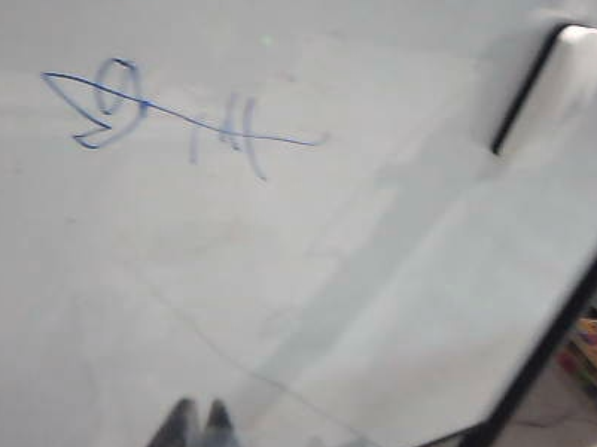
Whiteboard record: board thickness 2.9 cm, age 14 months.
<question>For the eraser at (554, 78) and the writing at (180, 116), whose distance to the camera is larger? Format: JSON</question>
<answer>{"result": "eraser"}</answer>
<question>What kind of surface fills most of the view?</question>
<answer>A whiteboard</answer>
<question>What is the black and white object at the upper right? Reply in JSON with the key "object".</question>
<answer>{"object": "whiteboard eraser"}</answer>
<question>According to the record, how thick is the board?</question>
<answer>2.9 cm</answer>
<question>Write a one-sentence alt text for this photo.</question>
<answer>A tilted view of a whiteboard with a blue marker scribble and a black and white object near the top right corner.</answer>
